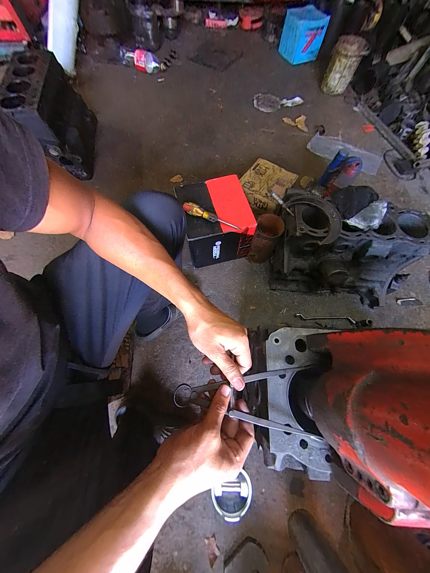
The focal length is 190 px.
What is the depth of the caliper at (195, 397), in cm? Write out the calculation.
Edges: (173, 403), (322, 439)
Actual span ≈ 22.1 cm
Span in the image = √((322 - 173)² + (439 - 403)²) = 153 px
Depth = focal length · actual span / span in the image = 190 · 22.1 / 153 = 27.4 cm
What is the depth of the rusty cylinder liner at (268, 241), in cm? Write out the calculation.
Edges: (273, 214), (259, 263)
Actual span ≈ 19.5 cm
Span in the image = √((273 - 259)² + (263 - 214)²) = 51 px
Depth = focal length · actual span / span in the image = 190 · 19.5 / 51 = 72.6 cm
